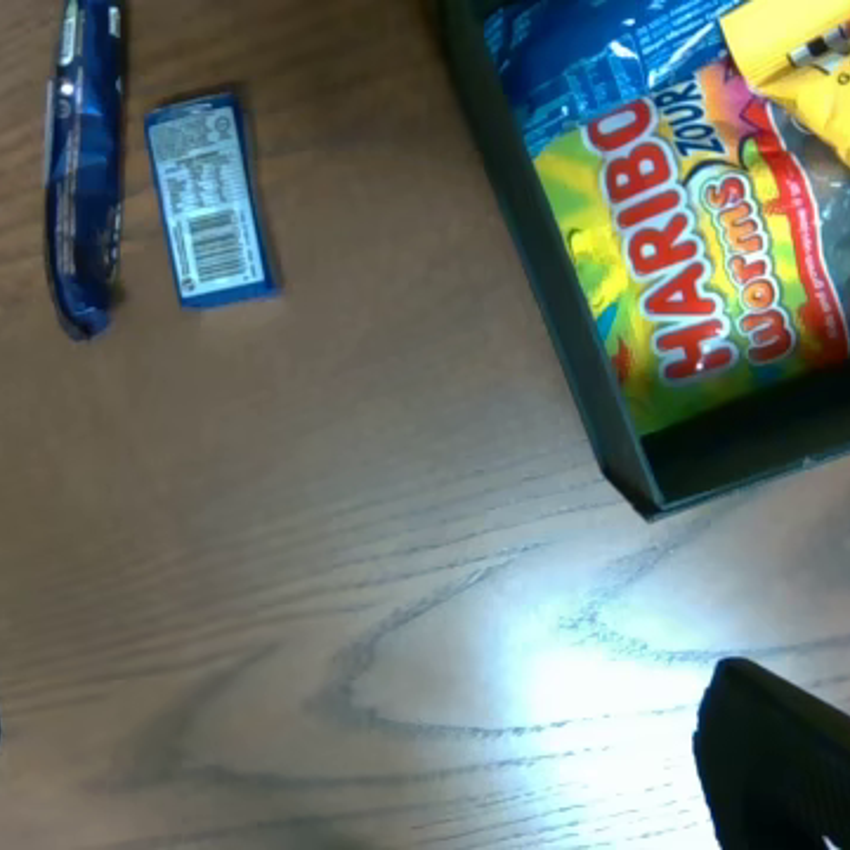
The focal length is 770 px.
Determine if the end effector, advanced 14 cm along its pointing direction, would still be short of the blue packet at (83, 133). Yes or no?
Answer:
yes
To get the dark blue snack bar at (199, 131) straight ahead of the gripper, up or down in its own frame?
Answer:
up
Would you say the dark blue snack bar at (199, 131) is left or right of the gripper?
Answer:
left
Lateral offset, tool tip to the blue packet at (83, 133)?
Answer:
left: 10.0 cm
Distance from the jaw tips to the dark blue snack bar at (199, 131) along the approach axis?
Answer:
24.4 cm
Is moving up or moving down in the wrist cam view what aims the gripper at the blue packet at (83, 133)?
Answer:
up
